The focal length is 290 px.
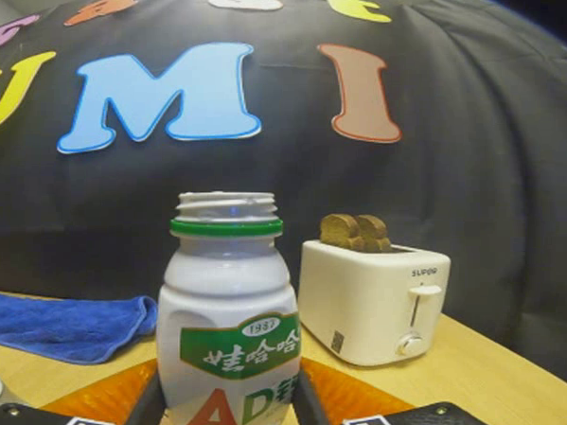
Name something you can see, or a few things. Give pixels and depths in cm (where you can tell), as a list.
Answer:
- water bottle (226, 329)
- boxy white toaster (373, 310): 26.1 cm

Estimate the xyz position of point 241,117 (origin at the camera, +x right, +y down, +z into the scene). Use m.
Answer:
(-0.060, -0.187, 0.464)

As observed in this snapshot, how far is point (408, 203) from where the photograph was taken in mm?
519

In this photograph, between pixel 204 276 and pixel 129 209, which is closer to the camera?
pixel 204 276

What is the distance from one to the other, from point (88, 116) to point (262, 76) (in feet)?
1.094

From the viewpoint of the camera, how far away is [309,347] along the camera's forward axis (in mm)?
321

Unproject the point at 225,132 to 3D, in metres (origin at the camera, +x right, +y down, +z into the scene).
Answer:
(-0.088, -0.155, 0.460)

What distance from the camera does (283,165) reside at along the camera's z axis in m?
0.477

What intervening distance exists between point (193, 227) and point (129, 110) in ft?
1.547

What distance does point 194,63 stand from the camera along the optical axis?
451 mm

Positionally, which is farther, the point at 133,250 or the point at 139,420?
the point at 133,250

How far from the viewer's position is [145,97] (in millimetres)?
437

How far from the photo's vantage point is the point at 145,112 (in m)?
0.437

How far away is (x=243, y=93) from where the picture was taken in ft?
1.523

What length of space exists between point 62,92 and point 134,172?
11.88 inches

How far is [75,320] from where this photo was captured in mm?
267

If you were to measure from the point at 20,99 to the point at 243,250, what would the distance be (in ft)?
2.306

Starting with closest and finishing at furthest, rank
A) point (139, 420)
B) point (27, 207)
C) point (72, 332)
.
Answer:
point (139, 420)
point (72, 332)
point (27, 207)
